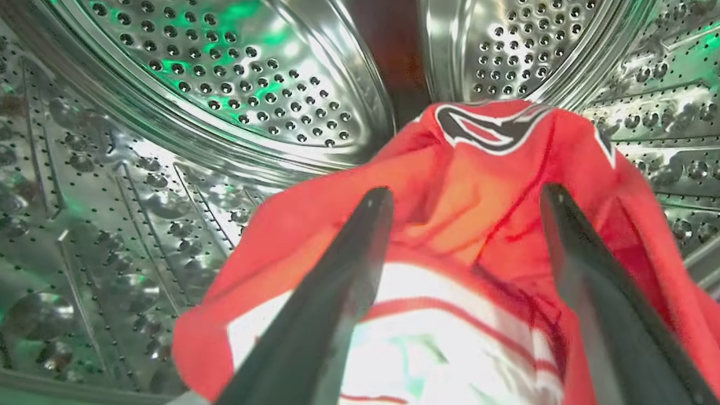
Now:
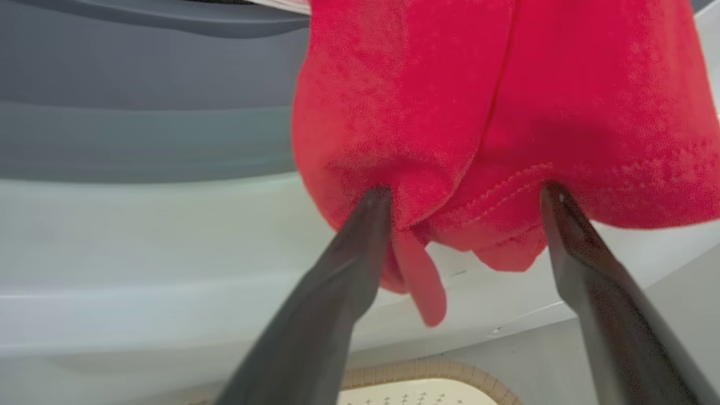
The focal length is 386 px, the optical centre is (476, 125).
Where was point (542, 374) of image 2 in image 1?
out of view
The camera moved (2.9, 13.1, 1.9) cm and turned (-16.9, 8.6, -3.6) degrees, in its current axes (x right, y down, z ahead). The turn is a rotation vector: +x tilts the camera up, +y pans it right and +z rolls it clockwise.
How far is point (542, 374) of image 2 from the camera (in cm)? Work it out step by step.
Same point in image 1: out of view, so can't triangulate
Depth by eye ≈ 31.6 cm
